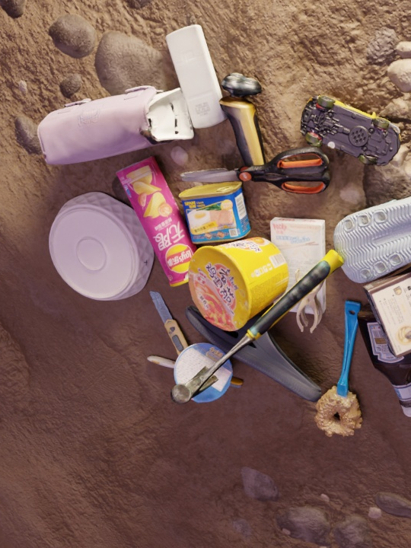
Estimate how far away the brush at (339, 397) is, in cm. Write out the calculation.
Edge pixels: (347, 300), (347, 436)
Real size parallel to the image plane ≈ 22.7 cm
Size in pixels = 436 − 300 = 136 px
Focal length ≈ 700 px
Depth = focal length × real size ÷ size in pixels = 700 × 22.7 ÷ 136 = 116.8 cm
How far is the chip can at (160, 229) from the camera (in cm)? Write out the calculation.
Edge pixels: (130, 164), (188, 281)
Real size parallel to the image plane ≈ 21.7 cm
Size in pixels = √((188 − 130)² + (281 − 164)²) = 131 px
Depth = focal length × real size ÷ size in pixels = 700 × 21.7 ÷ 131 = 116.0 cm
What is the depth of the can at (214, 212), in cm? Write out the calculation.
Edge pixels: (186, 219), (246, 207)
Real size parallel to the image plane ≈ 9.9 cm
Size in pixels = √((246 − 186)² + (219 − 207)²) = 61 px
Depth = focal length × real size ÷ size in pixels = 700 × 9.9 ÷ 61 = 113.6 cm
